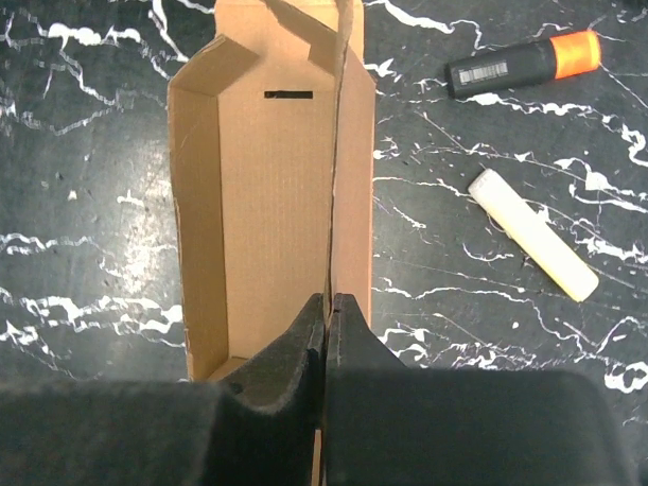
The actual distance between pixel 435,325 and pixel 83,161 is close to 26 centimeters.
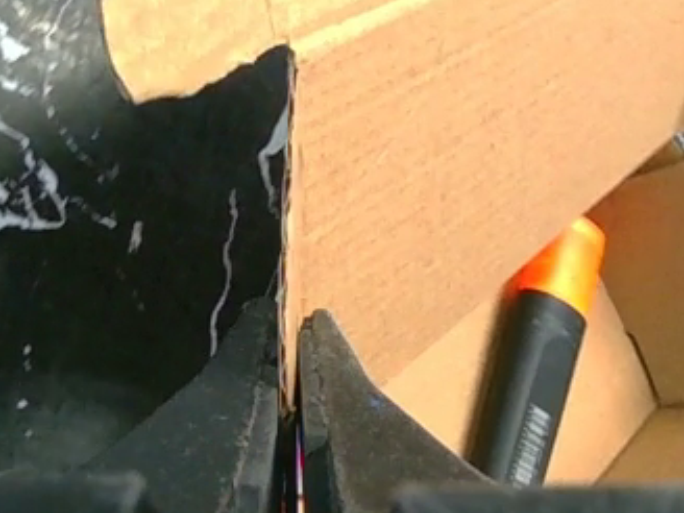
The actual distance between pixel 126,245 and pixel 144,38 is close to 13 centimeters.
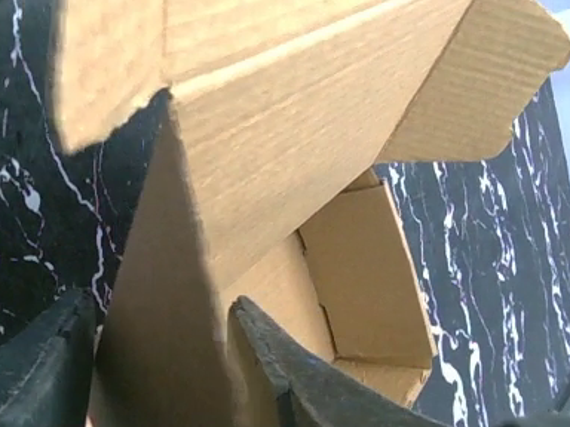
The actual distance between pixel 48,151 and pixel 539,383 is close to 52 centimeters.
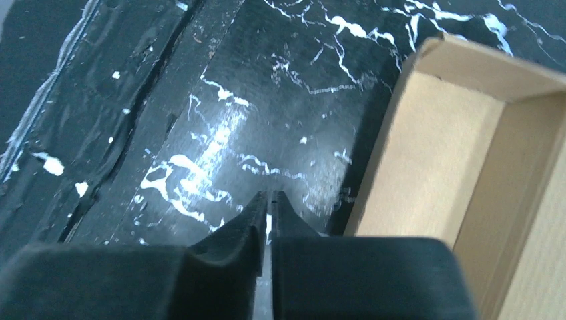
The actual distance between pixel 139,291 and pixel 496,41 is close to 30 centimeters.
